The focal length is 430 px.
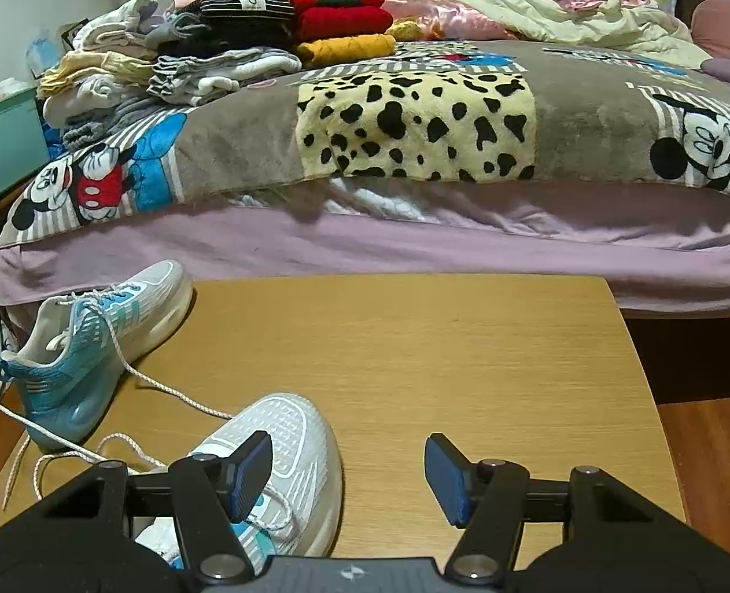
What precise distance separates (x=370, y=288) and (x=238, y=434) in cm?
25.9

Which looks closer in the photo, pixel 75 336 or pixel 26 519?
pixel 26 519

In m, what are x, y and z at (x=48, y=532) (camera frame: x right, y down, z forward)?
(-0.051, 0.037, 0.047)

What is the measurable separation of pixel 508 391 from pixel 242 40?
2.220ft

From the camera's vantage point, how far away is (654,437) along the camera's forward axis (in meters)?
0.283

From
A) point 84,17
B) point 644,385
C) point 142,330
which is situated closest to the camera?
point 644,385

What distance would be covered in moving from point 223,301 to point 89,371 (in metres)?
0.188

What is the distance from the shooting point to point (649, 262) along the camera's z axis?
506mm

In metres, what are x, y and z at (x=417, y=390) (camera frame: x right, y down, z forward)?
(0.046, 0.080, 0.361)

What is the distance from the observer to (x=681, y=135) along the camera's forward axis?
433mm

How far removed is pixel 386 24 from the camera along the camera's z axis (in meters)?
0.737

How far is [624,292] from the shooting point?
514mm

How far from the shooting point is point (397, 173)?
0.530 m

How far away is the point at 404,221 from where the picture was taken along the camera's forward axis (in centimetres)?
55.4

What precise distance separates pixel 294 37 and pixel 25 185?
39.54 inches

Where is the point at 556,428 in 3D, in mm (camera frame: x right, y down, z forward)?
(155, 102, 309)

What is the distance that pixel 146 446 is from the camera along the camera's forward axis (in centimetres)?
33.8

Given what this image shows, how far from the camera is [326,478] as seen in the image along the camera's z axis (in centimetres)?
26.4

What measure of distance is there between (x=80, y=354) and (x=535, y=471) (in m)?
0.411

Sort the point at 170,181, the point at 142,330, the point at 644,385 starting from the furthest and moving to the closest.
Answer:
the point at 170,181 > the point at 142,330 > the point at 644,385

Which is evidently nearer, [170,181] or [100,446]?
[100,446]

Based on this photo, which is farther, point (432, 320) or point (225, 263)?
point (225, 263)

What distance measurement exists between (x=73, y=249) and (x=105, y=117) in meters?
0.232
